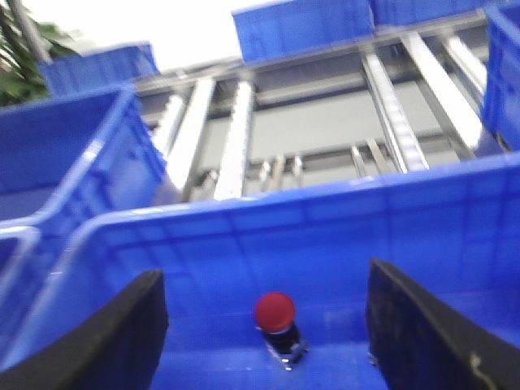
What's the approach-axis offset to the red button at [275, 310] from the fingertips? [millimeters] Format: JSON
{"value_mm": 202}

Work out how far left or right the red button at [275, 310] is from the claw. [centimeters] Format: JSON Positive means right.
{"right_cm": 1.1}

